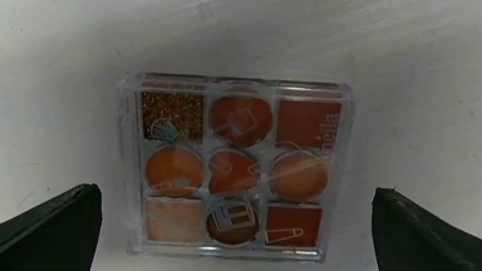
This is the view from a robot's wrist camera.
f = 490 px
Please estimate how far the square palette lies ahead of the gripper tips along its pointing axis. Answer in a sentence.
Along where the gripper points, the separation between its tips and the square palette is 15mm.
